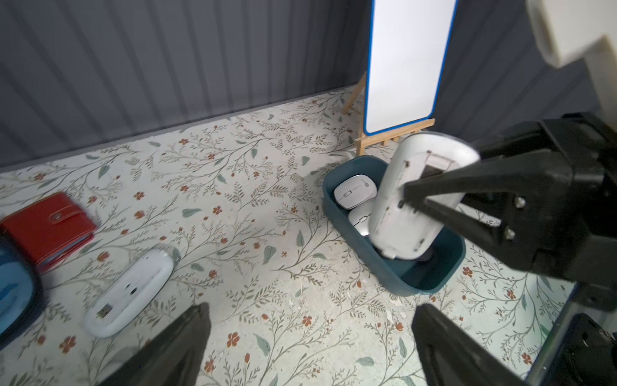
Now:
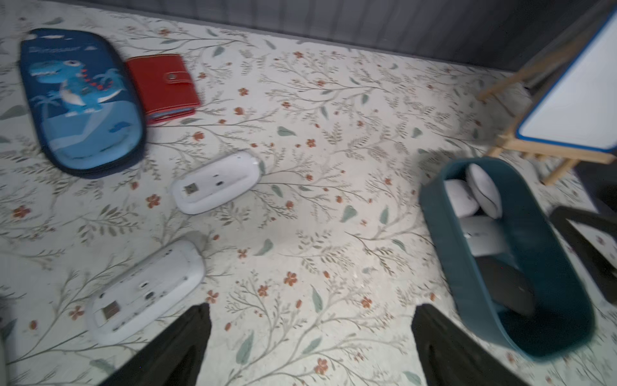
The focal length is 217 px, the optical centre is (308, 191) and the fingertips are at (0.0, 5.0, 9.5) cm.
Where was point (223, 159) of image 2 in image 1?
[132, 267]
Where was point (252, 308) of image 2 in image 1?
out of view
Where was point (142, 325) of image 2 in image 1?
out of view
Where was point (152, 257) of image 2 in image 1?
out of view
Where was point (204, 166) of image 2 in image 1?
[115, 282]
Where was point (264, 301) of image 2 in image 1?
[213, 375]
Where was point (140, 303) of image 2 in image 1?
out of view
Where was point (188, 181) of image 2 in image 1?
[99, 305]
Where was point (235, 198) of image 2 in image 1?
[156, 296]
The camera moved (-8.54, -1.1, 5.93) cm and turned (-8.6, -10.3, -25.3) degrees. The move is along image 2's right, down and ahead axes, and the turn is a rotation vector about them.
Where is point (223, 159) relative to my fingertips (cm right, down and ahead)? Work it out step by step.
In image 1: (132, 267)
Lens distortion: small
Without the rotation = (132, 267) rotated by (8.6, 10.3, 25.3) degrees = (184, 163)
Parallax in x = 184 - 223 = -39 px
Pixels from centre = 184 - 308 = -124 px
Depth = (focal length * move right - pixels from centre * move ahead) / parallax = (217 * (-8.54) - (-124) * 5.93) / (-39) = (-1853.18 - (-735.32)) / (-39) = -1117.86 / (-39) = 28.7 cm
Right of the camera ~ -11.2 cm
Down from the camera ~ -4.0 cm
From the fingertips = (right, down, depth) - fingertips = (-11.2, -4.0, 28.7) - (0.0, 5.0, 9.5) = (-11.2, -9.0, 19.2) cm
Between the fingers? no
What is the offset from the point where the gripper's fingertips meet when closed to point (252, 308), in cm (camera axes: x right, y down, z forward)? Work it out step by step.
In image 1: out of view, so can't triangulate
Estimated depth ~ 25.4 cm
Right of the camera ~ -6.6 cm
Down from the camera ~ 12.8 cm
From the fingertips = (right, down, depth) - fingertips = (-6.6, 12.8, 25.4) - (0.0, 5.0, 9.5) = (-6.6, 7.8, 15.9) cm
Between the fingers? no
